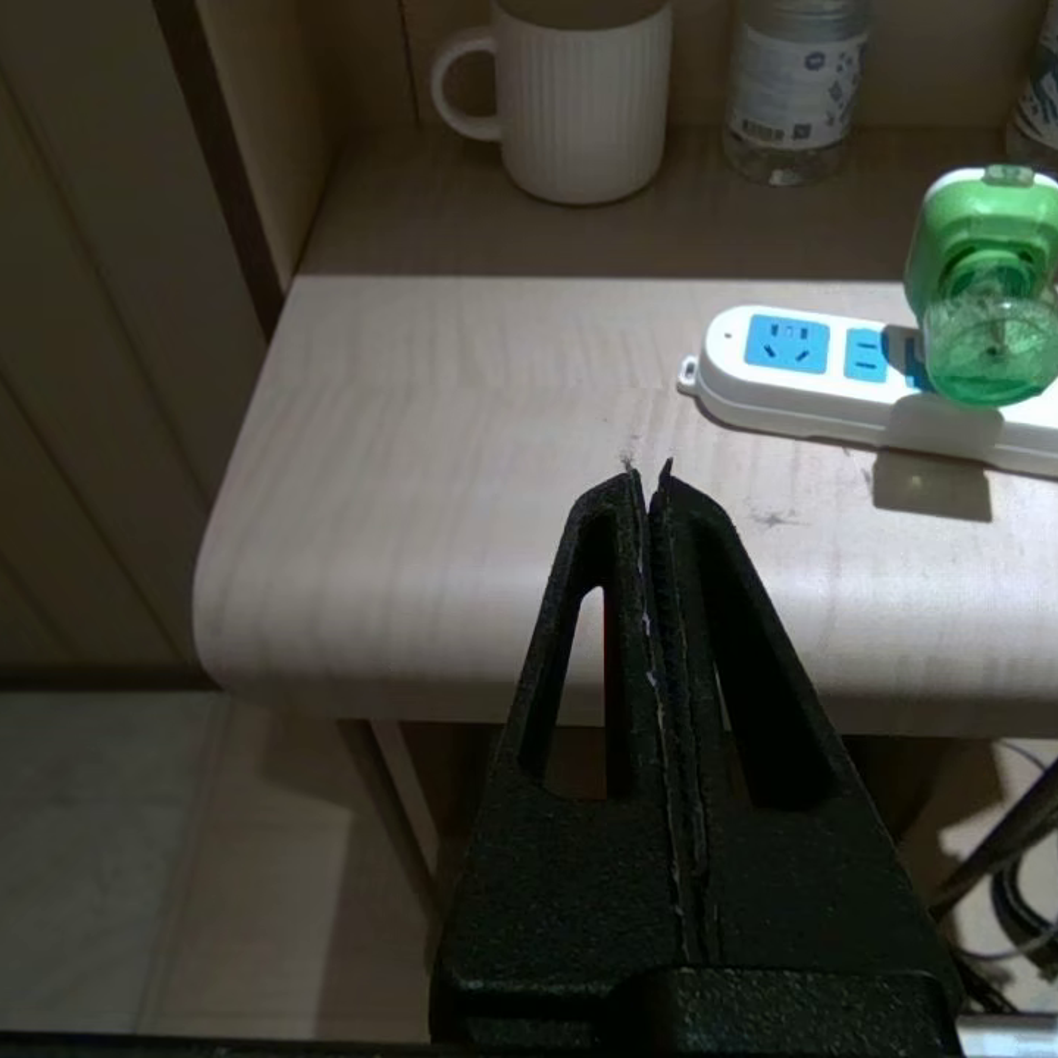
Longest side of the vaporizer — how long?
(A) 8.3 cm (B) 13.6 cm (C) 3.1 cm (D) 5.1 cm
(A)
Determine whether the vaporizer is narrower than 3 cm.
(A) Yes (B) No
(B)
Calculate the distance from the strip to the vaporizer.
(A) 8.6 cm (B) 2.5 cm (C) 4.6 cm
(A)
